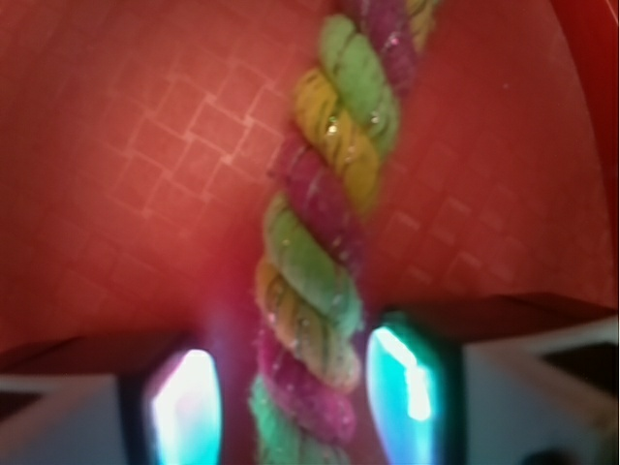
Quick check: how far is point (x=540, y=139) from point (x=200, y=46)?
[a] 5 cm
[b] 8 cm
b
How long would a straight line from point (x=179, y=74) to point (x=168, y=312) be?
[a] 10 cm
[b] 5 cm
b
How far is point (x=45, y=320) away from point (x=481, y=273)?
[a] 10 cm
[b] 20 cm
a
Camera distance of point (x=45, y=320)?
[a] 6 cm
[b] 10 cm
a
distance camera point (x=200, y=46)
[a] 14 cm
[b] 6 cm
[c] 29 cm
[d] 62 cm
b
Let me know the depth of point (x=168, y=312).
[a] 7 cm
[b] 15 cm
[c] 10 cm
a
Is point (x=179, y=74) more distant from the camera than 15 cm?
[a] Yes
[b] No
b
